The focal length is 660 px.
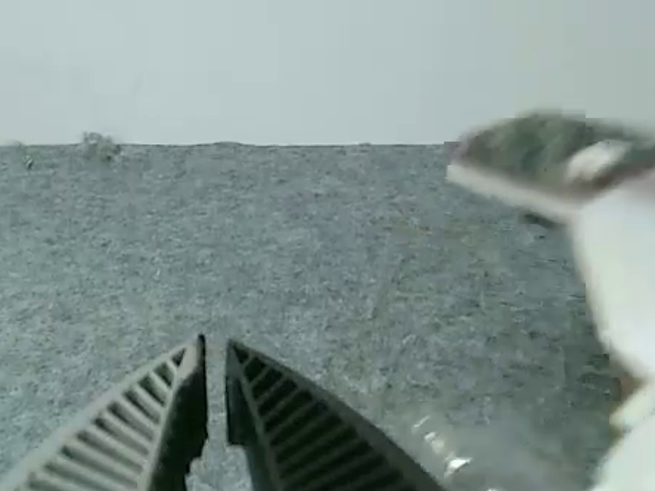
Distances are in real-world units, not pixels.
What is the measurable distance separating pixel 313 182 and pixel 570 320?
229 mm

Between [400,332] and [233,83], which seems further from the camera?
[233,83]

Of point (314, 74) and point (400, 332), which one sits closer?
point (400, 332)

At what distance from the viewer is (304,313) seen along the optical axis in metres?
0.45

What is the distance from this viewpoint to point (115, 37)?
1.945 ft

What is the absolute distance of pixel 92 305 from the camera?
445mm

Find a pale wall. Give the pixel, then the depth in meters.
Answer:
(279, 0), 0.558 meters

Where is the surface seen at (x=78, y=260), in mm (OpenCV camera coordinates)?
(-184, 11, 482)

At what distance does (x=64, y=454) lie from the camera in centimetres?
9.2

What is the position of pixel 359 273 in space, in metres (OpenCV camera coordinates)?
(0.022, 0.020, 0.475)

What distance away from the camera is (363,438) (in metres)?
0.10

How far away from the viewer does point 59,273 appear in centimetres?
47.2

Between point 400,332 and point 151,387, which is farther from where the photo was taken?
point 400,332

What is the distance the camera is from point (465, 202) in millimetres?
527

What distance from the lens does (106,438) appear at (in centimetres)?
9.5

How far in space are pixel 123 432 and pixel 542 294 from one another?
1.294 feet

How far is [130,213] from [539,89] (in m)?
0.36

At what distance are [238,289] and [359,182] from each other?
153 mm
